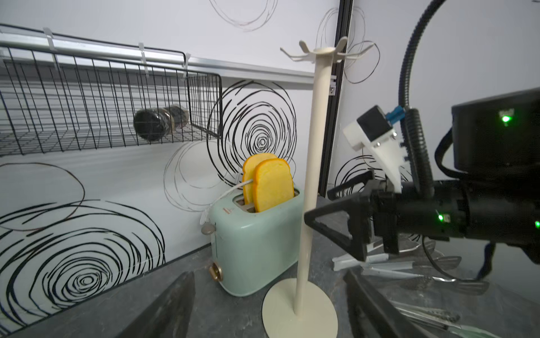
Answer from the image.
Prompt: Compute the distance from the fingertips to the toaster.
a: 6.7 cm
b: 25.6 cm
c: 13.1 cm
d: 3.4 cm
Response: b

